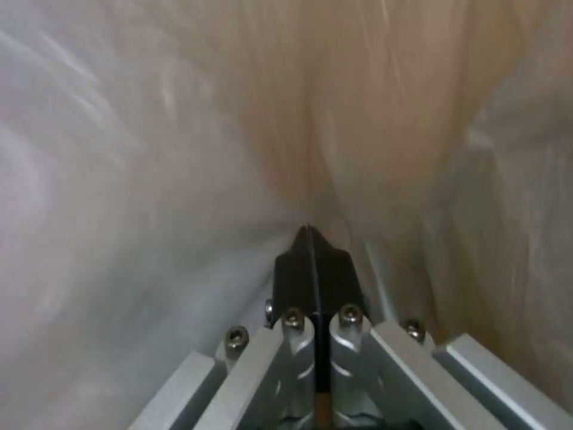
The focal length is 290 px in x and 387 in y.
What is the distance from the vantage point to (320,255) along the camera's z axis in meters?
0.125
